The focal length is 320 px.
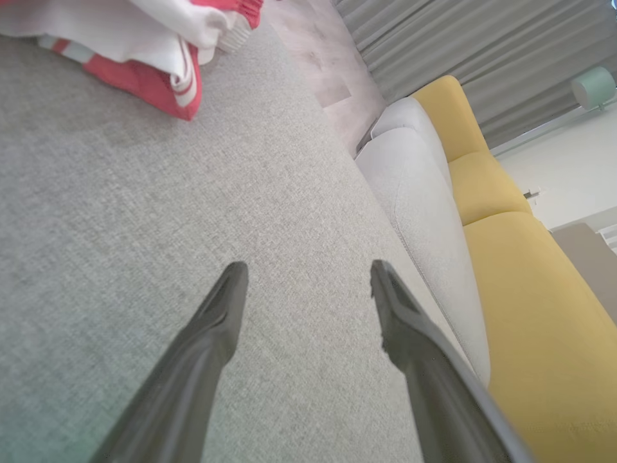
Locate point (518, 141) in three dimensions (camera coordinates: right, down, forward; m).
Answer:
(2.054, -0.885, 3.073)

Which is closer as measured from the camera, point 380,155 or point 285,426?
point 285,426

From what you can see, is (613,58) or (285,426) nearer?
(285,426)

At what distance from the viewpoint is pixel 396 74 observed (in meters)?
3.32

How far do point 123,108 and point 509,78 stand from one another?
3.82 m

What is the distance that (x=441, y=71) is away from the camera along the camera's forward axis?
318.7 centimetres

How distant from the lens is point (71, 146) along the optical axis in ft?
0.38

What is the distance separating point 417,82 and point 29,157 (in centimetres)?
373.8

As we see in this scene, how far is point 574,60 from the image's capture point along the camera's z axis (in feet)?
9.29

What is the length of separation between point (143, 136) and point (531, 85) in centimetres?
387.7

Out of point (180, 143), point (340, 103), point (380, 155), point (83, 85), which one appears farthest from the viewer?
point (340, 103)

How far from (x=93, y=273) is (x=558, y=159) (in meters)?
3.02

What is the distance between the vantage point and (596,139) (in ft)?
7.49

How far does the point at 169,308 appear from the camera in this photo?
122 millimetres

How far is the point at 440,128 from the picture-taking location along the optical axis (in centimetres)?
260.2

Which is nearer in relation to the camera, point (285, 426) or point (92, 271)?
point (92, 271)

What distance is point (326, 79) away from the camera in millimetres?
1859

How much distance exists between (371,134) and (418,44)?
2.07m

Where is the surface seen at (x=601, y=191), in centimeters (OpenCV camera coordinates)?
(167.1, -23.1, 174.7)

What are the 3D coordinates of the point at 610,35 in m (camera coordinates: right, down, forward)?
(2.661, -1.734, 2.679)

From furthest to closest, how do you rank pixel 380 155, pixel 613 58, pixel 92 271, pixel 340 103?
pixel 613 58, pixel 340 103, pixel 380 155, pixel 92 271

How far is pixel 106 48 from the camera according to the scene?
0.12 m

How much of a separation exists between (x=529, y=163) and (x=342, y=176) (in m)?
2.91
